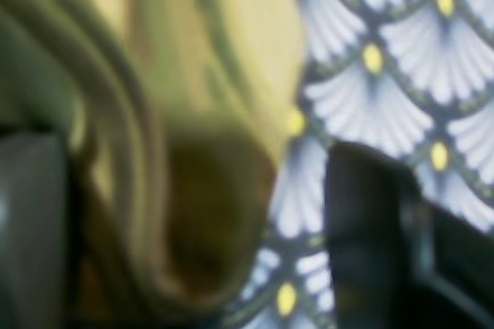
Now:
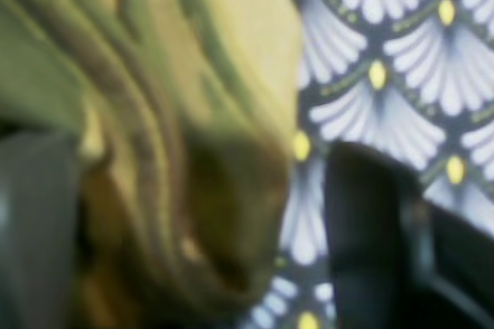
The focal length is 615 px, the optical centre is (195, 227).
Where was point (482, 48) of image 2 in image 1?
[476, 40]
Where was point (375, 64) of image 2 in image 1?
[371, 47]
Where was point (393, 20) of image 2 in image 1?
[392, 5]
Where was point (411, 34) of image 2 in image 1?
[407, 20]
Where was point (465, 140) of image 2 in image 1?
[451, 128]
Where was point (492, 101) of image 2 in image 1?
[480, 92]
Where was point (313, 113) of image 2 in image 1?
[308, 91]
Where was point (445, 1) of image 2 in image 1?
out of view
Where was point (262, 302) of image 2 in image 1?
[240, 271]
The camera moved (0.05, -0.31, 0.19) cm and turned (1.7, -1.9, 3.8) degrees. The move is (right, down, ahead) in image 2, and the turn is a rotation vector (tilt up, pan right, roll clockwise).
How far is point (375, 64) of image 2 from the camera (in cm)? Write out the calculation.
Same point in image 1: (371, 47)
Lens distortion: small
Without the rotation = (371, 47) rotated by (-1.7, 1.9, -3.8) degrees = (380, 53)
Parallax in y = 53 - 64 = -11 px
Pixels from centre = 53 - 227 = -174 px
Depth = (focal length × move down - pixels from centre × move ahead) / parallax = (615 × (-0.31) - (-174) × 0.19) / (-11) = (-190.65 - (-33.06)) / (-11) = -157.59 / (-11) = 14.3 cm
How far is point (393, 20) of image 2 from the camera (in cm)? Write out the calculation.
Same point in image 1: (392, 5)
Lens distortion: small
Without the rotation = (392, 5) rotated by (-1.7, 1.9, -3.8) degrees = (398, 10)
Parallax in y = 10 - 20 = -10 px
Pixels from centre = 10 - 227 = -217 px
Depth = (focal length × move down - pixels from centre × move ahead) / parallax = (615 × (-0.31) - (-217) × 0.19) / (-10) = (-190.65 - (-41.23)) / (-10) = -149.42 / (-10) = 14.9 cm
